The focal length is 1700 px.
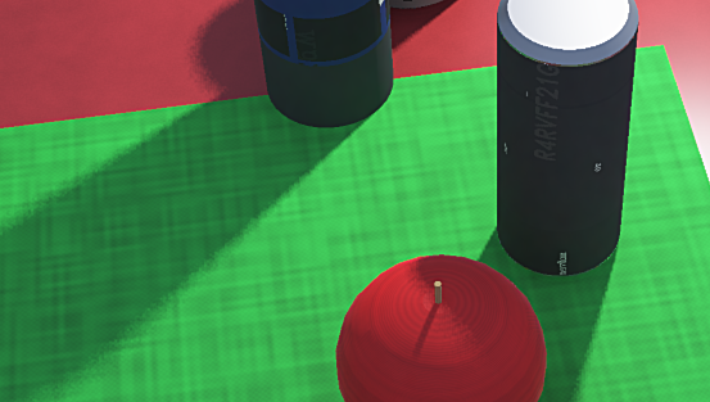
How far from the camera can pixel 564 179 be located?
0.665 metres

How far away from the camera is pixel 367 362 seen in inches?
24.44

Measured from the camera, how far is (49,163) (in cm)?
77.9

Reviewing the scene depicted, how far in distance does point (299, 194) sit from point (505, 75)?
0.484 ft

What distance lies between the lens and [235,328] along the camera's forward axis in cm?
71.1

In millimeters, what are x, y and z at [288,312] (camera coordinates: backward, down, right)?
(-715, 47, -28)

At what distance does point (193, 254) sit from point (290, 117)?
0.288 ft

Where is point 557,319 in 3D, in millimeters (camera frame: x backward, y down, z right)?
(-703, 49, 84)

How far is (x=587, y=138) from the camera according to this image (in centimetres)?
64.8

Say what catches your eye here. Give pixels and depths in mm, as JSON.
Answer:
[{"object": "can", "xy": [562, 117], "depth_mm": 638}]

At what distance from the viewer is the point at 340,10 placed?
729mm

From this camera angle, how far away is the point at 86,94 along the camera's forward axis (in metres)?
0.809

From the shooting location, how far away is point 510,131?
2.170ft
